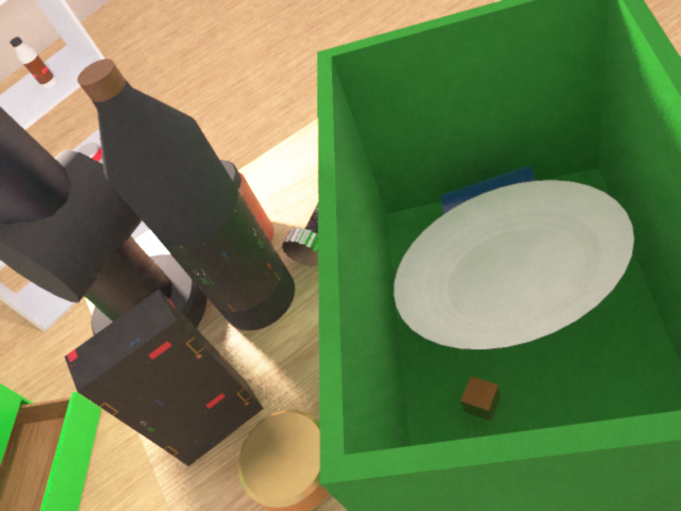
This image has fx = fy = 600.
Question: I'd like the distance from the camera to the surface at <559, 112>. Use mm. Leave out the unit.
Answer: 585

Question: Guess how far the box at <163, 380> is from the lens. Use mm. Leave out the unit.
Answer: 489

Question: What's the difference between how far the surface at <458, 124> is and how far the bottle at <187, 199> is from the camera, in mm? Leave out the unit.
Answer: 94

Question: Where along the depth axis is the plate at <513, 264>, counting from the camera, in mm? Leave out the unit.
Answer: 525

Question: how far away is the can at <283, 462> from the camera in this shot
Use mm. Leave out the unit.
Answer: 516

